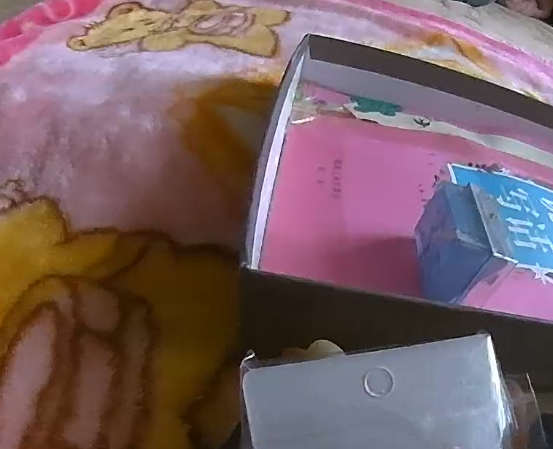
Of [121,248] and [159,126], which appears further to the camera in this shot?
[159,126]

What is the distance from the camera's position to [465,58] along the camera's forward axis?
1.557ft

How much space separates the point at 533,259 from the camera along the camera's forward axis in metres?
0.190

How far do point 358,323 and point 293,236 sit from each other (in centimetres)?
7.3

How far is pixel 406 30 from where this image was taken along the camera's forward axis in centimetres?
48.8

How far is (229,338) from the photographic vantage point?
14.0cm

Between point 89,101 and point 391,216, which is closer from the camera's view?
point 391,216

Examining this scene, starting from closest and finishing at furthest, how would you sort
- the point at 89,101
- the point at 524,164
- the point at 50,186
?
the point at 50,186
the point at 89,101
the point at 524,164

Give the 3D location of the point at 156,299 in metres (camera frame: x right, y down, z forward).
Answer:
(-0.042, 0.024, 0.149)

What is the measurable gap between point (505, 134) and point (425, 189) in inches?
4.95

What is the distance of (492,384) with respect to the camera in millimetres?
94

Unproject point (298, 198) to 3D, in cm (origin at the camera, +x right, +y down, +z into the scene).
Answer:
(1.0, -1.2, 20.2)

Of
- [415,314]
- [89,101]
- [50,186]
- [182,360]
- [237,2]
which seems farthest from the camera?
[237,2]

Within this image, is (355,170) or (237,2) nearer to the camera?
(355,170)

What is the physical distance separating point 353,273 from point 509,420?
88 millimetres

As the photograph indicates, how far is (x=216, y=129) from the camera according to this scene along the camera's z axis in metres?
0.237

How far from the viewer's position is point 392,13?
1.837 ft

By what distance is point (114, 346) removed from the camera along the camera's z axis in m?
0.132

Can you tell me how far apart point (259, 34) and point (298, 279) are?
0.337 meters

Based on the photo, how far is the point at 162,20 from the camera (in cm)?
41.2

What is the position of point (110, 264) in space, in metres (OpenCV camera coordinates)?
(-0.062, 0.012, 0.157)

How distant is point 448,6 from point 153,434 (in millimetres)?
1053

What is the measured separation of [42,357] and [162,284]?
1.97 inches
